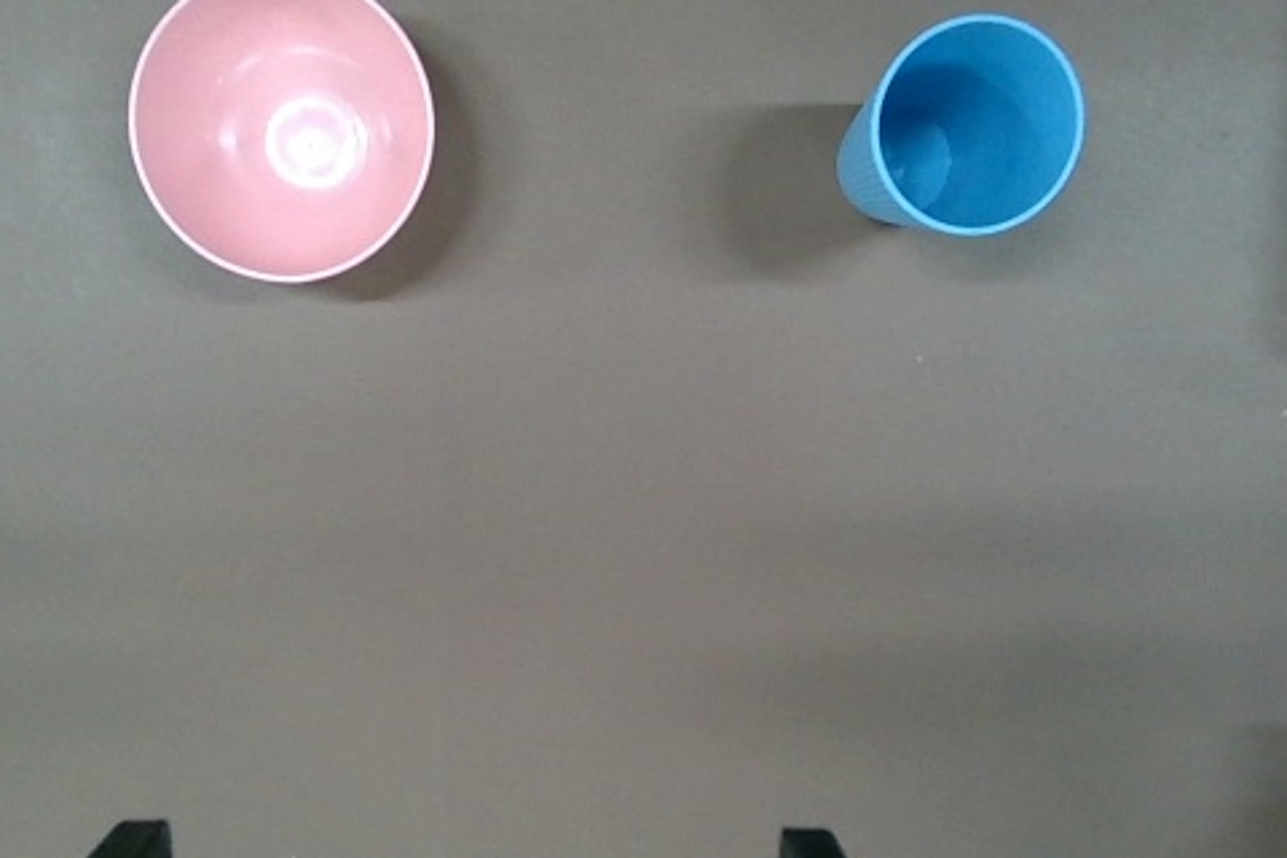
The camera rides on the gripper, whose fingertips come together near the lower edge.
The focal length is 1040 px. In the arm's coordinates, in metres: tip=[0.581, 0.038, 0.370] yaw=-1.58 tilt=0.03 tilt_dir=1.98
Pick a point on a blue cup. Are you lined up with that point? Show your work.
Blue cup: pixel (961, 146)
Where the gripper would land: (544, 497)
Gap right in the image ≈ 0.199 m
Gap up in the image ≈ 0.169 m
Image right, in the arm's axes = (cos(yaw), sin(yaw)) = (cos(-1.58), sin(-1.58)) = (-0.009, -1.000)
Image up, in the arm's axes = (-sin(yaw), cos(yaw)) = (1.000, -0.009)
Move = gap right * image right + gap up * image up = 0.199 * (-0.009, -1.000) + 0.169 * (1.000, -0.009) = (0.167, -0.201) m
Goal = tip + move = (0.581, 0.038) + (0.167, -0.201) = (0.748, -0.163) m
Length of the move = sqrt(0.167^2 + (-0.201)^2) = 0.261 m
Lined up (within 0.02 m)? 0.261 >= 0.02, so no
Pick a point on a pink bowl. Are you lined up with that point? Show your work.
Pink bowl: pixel (282, 105)
Where the gripper would land: (544, 497)
Gap right in the image ≈ -0.124 m
Gap up in the image ≈ 0.195 m
Image right, in the arm's axes = (cos(yaw), sin(yaw)) = (cos(-1.58), sin(-1.58)) = (-0.009, -1.000)
Image up, in the arm's axes = (-sin(yaw), cos(yaw)) = (1.000, -0.009)
Move = gap right * image right + gap up * image up = -0.124 * (-0.009, -1.000) + 0.195 * (1.000, -0.009) = (0.196, 0.122) m
Goal = tip + move = (0.581, 0.038) + (0.196, 0.122) = (0.777, 0.160) m
Length of the move = sqrt(0.196^2 + 0.122^2) = 0.231 m
Lined up (within 0.02 m)? 0.231 >= 0.02, so no
